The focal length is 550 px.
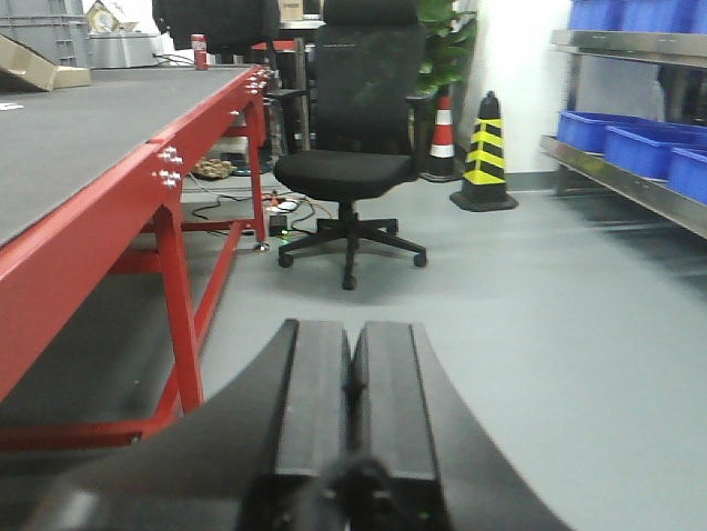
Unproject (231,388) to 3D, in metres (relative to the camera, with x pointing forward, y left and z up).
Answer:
(0.089, 0.020, -0.020)

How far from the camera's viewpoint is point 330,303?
2020 mm

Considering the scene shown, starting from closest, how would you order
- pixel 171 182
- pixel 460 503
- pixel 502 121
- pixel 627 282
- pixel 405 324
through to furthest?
pixel 460 503 → pixel 405 324 → pixel 171 182 → pixel 627 282 → pixel 502 121

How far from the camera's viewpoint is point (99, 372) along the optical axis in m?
1.63

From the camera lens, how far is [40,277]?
0.56m

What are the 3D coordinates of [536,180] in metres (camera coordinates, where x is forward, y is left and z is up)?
(3.195, -1.054, 0.492)

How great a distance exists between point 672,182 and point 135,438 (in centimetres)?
198.4

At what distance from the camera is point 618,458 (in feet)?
4.34

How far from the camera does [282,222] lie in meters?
2.64

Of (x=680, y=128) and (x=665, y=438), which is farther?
(x=680, y=128)

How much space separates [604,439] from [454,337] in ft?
1.77

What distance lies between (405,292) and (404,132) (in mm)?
703

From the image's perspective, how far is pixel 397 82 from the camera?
226.2cm

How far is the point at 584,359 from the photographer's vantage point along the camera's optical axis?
5.513 feet

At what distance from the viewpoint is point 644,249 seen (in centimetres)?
240.5

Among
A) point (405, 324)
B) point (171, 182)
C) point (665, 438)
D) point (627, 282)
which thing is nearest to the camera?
point (405, 324)

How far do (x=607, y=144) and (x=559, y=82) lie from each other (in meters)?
0.67

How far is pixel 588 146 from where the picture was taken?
8.550 feet

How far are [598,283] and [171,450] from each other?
2.26 metres

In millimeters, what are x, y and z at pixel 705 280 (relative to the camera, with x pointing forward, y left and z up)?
(2135, -1329, -55)

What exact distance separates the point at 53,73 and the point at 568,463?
70.98 inches

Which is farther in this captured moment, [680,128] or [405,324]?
[680,128]

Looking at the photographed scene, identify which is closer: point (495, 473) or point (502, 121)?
point (495, 473)
